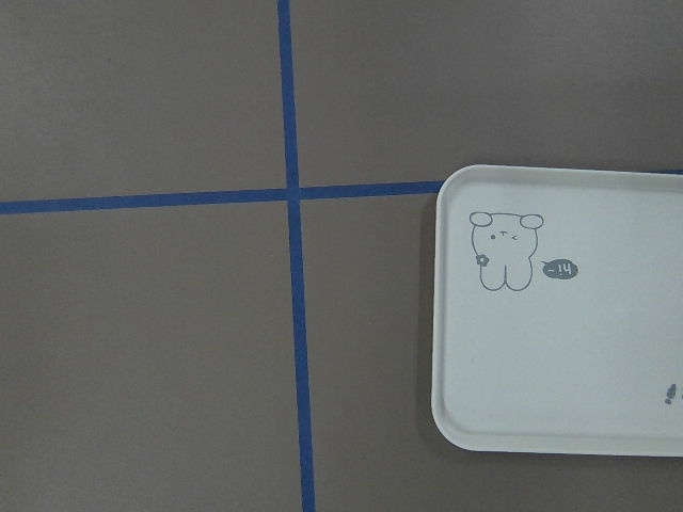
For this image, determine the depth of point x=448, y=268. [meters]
Somewhere near 0.40 meters.

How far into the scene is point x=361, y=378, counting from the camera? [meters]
Around 0.39 meters.

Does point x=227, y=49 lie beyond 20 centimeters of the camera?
yep

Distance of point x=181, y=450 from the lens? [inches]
The camera is 15 inches from point x=181, y=450.

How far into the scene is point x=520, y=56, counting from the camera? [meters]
The depth is 0.41 meters.

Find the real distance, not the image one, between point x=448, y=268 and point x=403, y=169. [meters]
Estimated: 0.09 meters.

